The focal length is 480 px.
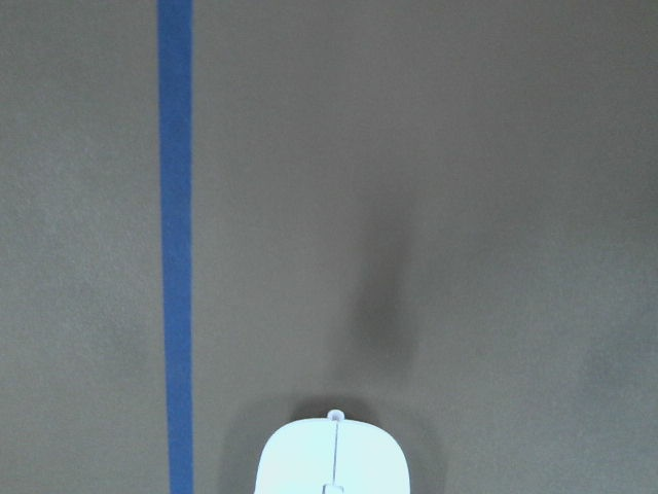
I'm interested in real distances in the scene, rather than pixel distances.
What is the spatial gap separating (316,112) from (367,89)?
1.7 cm

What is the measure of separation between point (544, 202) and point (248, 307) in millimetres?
105

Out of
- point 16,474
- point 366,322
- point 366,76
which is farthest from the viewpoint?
point 16,474

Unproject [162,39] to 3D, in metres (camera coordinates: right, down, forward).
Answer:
(-0.048, -0.061, 0.139)

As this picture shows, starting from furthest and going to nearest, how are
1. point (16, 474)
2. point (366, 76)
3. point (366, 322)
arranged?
point (16, 474) → point (366, 322) → point (366, 76)

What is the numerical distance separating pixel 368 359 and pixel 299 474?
46mm

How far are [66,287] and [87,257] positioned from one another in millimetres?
16

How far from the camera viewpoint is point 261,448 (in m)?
0.197

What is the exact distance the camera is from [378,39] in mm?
135

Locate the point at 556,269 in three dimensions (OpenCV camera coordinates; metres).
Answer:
(0.076, 0.007, 0.159)

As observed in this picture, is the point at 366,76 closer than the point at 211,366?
Yes

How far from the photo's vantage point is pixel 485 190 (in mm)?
149

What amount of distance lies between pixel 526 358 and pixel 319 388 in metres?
0.078

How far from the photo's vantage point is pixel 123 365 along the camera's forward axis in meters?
0.185

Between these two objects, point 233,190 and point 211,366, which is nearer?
point 233,190

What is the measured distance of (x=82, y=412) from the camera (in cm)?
19.5

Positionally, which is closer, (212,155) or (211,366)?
(212,155)

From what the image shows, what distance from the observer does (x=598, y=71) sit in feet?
0.444

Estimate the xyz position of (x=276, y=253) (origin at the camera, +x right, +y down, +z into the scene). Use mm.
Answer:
(-18, 2, 160)

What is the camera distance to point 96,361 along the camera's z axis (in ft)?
0.605

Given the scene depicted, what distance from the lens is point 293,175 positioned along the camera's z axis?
15.0 cm

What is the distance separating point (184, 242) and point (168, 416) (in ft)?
0.255

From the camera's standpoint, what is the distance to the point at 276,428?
191 millimetres
